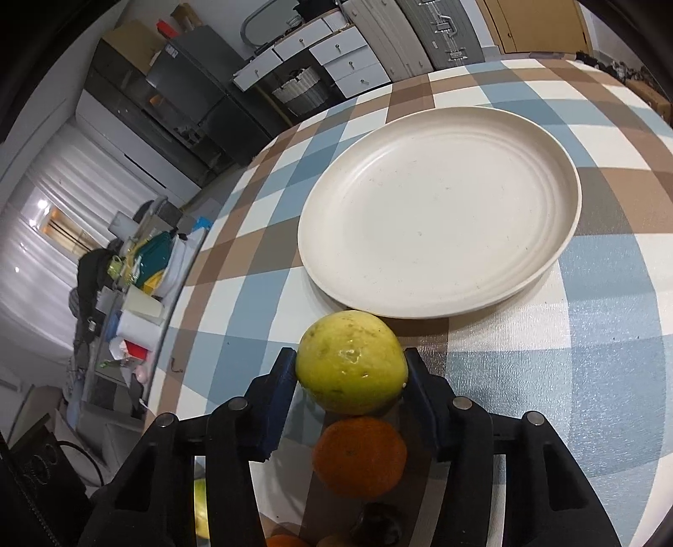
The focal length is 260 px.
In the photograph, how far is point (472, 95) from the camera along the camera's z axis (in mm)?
214

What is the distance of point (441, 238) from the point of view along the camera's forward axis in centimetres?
15.0

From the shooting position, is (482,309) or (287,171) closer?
(482,309)

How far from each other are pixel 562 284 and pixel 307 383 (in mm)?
136

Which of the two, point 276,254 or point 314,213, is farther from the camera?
point 276,254

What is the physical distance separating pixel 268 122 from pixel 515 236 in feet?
7.340

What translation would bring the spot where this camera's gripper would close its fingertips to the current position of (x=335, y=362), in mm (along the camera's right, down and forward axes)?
(-6, -9, -32)

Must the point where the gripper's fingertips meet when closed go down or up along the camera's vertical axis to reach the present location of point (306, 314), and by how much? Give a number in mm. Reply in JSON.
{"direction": "up", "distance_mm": 20}

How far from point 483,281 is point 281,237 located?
0.195m

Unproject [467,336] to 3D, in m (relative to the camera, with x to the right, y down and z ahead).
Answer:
(0.060, 0.023, 0.120)

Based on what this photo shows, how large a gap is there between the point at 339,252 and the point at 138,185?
377.9 centimetres

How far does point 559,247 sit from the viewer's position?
8.8 centimetres

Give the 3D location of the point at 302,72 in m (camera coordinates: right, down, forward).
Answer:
(-0.323, -1.520, 1.287)

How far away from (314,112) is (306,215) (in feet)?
6.125

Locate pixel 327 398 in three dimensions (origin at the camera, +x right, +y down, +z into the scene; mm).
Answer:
(-8, 43, 99)

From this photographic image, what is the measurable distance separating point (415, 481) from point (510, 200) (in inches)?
6.63

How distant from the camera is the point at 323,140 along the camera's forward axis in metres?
0.326

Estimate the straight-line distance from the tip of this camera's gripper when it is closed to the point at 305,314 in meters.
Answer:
0.066

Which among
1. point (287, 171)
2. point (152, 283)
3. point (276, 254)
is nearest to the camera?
point (276, 254)

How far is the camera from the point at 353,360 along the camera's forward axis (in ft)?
0.317

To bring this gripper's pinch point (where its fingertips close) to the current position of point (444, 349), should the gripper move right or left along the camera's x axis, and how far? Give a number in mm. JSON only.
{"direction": "right", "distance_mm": 47}

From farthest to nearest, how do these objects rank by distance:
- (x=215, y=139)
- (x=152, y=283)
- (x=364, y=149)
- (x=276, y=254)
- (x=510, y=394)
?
(x=215, y=139), (x=152, y=283), (x=276, y=254), (x=364, y=149), (x=510, y=394)

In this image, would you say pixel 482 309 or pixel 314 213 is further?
pixel 314 213

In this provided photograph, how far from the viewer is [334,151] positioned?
0.289 metres

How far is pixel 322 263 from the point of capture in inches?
6.67

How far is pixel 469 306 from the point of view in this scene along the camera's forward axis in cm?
10.1

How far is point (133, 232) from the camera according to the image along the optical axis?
1087 millimetres
